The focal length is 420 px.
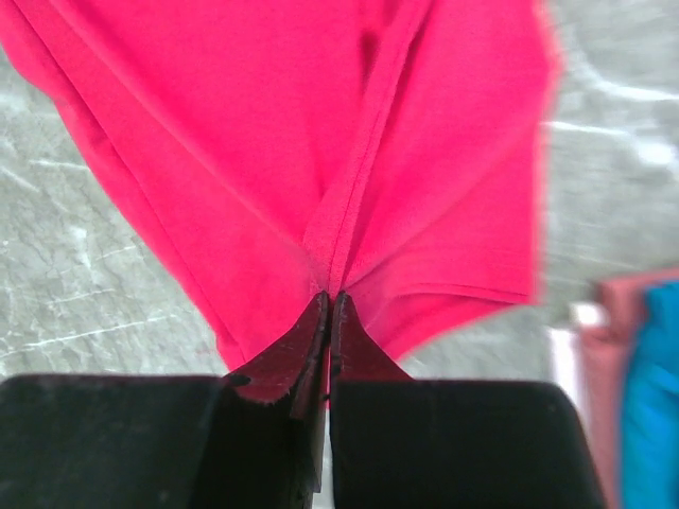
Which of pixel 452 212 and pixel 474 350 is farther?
pixel 474 350

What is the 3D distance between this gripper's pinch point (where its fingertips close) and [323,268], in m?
0.039

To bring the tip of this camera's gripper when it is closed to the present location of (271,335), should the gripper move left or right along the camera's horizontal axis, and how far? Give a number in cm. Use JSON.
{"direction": "left", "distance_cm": 3.4}

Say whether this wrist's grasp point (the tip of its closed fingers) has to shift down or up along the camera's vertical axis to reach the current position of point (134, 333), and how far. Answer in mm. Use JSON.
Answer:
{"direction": "down", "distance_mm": 28}

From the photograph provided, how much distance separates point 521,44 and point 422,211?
0.276 feet

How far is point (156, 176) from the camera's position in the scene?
193mm

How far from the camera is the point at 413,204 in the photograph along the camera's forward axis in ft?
0.621

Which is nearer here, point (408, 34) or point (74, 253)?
point (408, 34)

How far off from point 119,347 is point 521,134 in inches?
9.56

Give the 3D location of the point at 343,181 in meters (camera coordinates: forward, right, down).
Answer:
(0.193, -0.002, -0.033)

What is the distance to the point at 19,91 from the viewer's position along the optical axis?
0.193 meters

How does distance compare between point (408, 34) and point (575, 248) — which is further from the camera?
point (575, 248)

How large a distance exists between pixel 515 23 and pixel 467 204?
0.080m

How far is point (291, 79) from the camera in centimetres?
18.6

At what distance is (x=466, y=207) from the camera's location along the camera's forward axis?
0.656 ft

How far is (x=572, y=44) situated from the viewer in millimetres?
193

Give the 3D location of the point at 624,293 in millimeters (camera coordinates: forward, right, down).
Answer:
(210, 141, 21)

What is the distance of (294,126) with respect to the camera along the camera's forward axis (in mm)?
192

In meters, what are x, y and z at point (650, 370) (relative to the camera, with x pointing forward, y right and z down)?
(0.182, 0.133, 0.052)

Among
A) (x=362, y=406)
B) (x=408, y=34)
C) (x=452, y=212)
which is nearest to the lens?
(x=362, y=406)

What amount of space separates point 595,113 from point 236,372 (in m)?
0.210

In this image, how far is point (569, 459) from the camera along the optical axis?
0.099 ft

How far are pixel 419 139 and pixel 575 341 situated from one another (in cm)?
14.0

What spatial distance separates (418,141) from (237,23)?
93mm

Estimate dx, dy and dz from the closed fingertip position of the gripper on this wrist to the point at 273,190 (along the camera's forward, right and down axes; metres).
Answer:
(0.050, -0.030, -0.048)

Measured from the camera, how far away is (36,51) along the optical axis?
177mm

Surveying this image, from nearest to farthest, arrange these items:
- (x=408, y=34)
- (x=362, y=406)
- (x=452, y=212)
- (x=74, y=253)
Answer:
1. (x=362, y=406)
2. (x=408, y=34)
3. (x=452, y=212)
4. (x=74, y=253)
